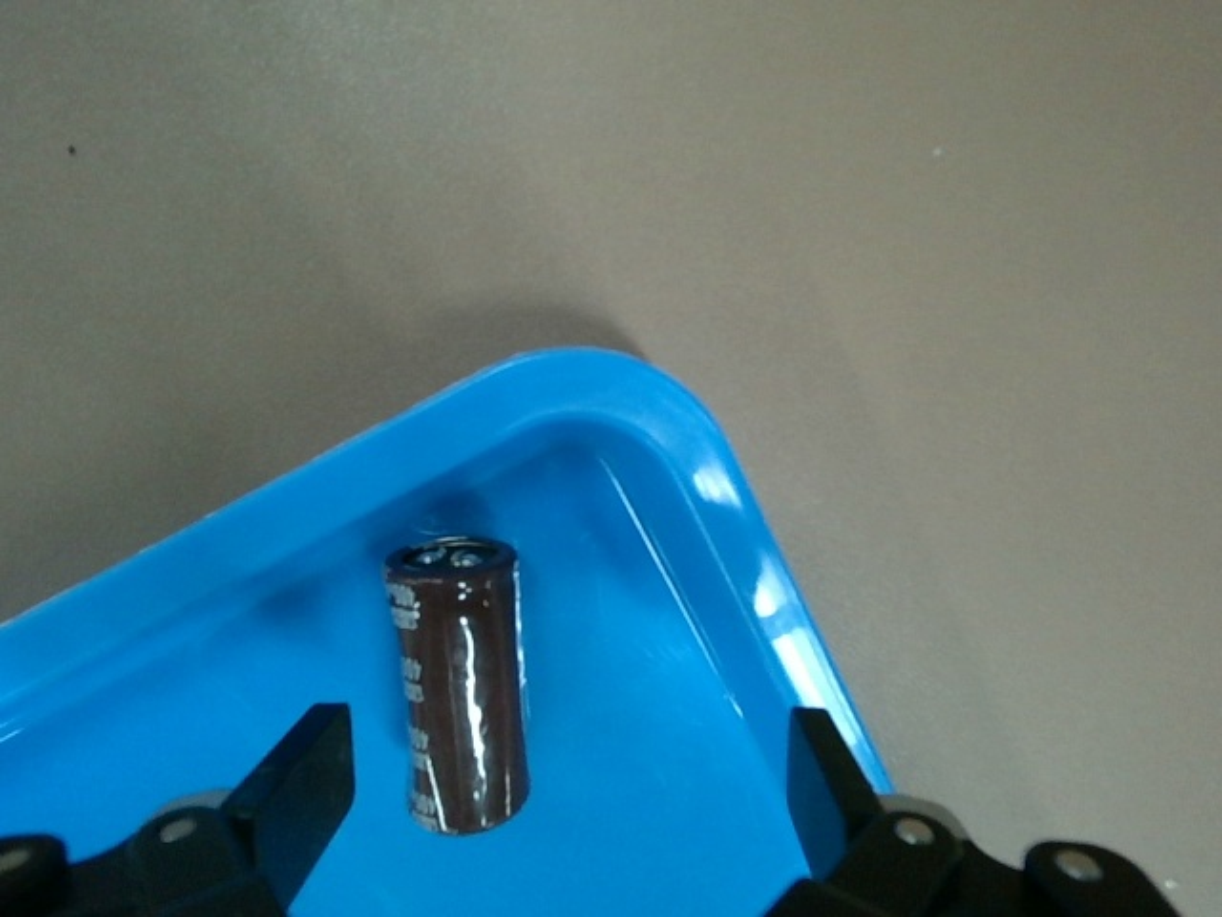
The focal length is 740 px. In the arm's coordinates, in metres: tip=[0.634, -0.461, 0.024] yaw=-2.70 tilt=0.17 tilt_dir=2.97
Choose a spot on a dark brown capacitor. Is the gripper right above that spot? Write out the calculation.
Dark brown capacitor: pixel (451, 587)
Where the gripper would land: (562, 690)
Error right in the image ≈ -0.024 m
Error up in the image ≈ 0.039 m
Image right, in the arm's axes = (cos(yaw), sin(yaw)) = (cos(-2.70), sin(-2.70)) = (-0.904, -0.427)
Image up, in the arm's axes = (-sin(yaw), cos(yaw)) = (0.427, -0.904)
Move = error right · image right + error up · image up = -0.024 · (-0.904, -0.427) + 0.039 · (0.427, -0.904) = (0.038, -0.025) m
New position = tip + move = (0.634, -0.461) + (0.038, -0.025) = (0.672, -0.486) m
Length of the move = √(0.038² + (-0.025)²) = 0.045 m
Lined up (within 0.02 m)? 0.045 ≥ 0.02, so no
